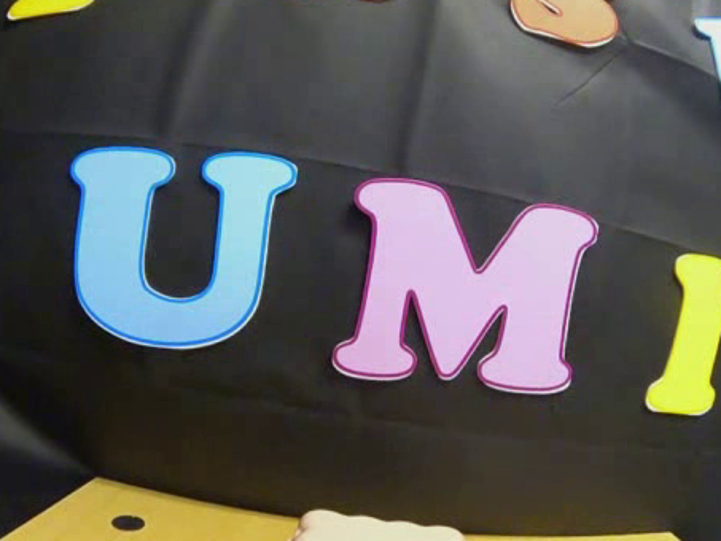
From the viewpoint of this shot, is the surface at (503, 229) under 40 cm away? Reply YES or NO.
NO

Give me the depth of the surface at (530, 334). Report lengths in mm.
717 mm

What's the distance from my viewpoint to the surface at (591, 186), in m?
0.725 m

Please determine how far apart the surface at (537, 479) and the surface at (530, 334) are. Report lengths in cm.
28.5 cm

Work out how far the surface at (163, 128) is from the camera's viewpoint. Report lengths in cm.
71.5 cm

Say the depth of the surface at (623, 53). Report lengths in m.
0.750 m

